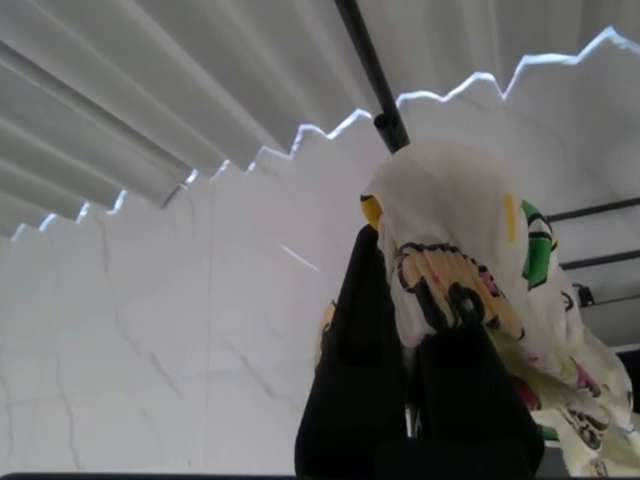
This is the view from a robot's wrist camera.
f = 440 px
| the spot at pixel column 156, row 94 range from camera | 4 feet |
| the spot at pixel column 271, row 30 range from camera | 4 feet |
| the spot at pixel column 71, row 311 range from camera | 5 feet |
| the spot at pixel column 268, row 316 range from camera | 4 feet |
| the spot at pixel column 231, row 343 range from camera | 4 feet |
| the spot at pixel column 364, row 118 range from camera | 5 feet |
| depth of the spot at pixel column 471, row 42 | 4 feet |
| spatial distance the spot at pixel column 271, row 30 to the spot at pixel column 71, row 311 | 4 feet |
